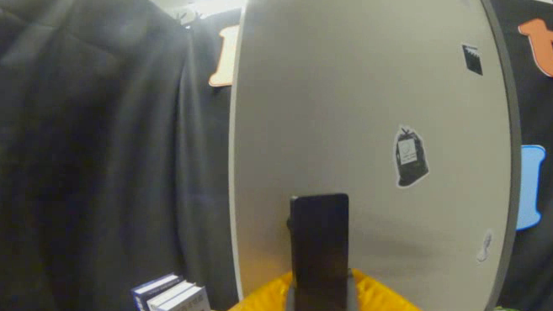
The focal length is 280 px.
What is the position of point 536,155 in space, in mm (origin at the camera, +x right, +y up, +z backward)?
(780, 8, -562)

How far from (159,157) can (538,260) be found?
1392 mm

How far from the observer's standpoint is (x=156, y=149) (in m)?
0.927

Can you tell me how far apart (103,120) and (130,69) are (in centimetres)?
22.8

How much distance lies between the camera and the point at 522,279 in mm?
559

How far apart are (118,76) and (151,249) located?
65.8cm

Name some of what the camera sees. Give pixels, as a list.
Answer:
- flat dark upright bar [319, 280]
- small dark sticker [411, 157]
- smaller dark square [472, 60]
- shoe cabinet door [364, 129]

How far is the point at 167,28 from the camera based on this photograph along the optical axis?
970 mm

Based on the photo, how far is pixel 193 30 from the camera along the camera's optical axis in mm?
1126

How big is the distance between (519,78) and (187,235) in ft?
4.298

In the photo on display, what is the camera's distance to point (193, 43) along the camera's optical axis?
110.5 cm

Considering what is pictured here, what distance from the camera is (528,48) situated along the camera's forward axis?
54.9 centimetres

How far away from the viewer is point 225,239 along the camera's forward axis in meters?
0.937

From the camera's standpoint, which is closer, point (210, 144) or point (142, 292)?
point (142, 292)

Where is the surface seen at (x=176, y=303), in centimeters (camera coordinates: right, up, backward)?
(-23.3, -35.4, -48.4)

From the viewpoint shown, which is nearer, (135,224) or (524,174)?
(524,174)

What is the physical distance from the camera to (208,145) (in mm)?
999
